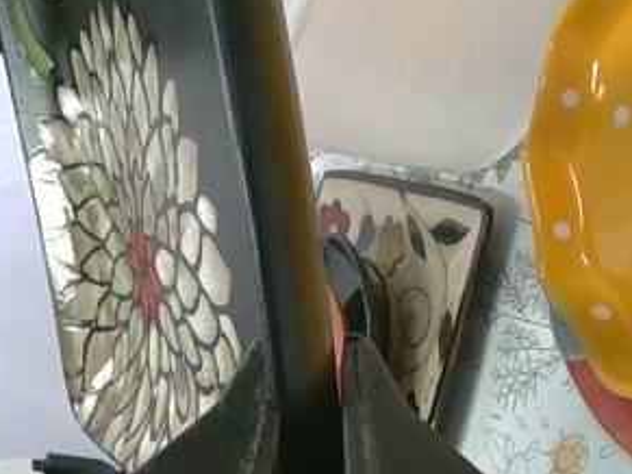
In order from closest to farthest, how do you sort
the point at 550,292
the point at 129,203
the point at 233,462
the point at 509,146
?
the point at 233,462 → the point at 129,203 → the point at 550,292 → the point at 509,146

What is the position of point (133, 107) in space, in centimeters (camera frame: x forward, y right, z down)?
(20.8, -4.4, -3.1)

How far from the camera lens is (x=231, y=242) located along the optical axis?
16.6 cm

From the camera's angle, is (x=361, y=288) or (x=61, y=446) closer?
(x=361, y=288)

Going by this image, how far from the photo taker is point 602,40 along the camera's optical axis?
1.079 feet

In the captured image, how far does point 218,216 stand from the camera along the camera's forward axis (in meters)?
0.171

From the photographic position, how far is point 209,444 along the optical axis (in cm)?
9.4

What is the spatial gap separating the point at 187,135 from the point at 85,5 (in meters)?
0.068

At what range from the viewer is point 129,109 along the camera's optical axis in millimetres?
212

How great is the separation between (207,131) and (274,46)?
68mm

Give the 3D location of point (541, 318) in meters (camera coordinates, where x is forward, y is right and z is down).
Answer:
(0.385, 0.102, 0.037)

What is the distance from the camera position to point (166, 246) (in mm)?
205

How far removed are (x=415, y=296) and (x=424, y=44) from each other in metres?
0.159

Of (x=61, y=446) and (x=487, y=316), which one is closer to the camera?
(x=487, y=316)

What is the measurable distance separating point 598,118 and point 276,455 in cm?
26.9

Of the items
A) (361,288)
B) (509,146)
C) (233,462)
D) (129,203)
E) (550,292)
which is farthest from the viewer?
(361,288)

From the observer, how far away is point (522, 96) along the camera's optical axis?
1.297 feet

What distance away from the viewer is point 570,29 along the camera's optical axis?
0.332m

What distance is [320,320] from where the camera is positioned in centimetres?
10.7

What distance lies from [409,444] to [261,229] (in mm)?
31

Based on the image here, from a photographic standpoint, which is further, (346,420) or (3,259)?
(3,259)

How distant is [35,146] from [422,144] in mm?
193

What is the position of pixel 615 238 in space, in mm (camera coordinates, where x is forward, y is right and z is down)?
(313, 111, 0)
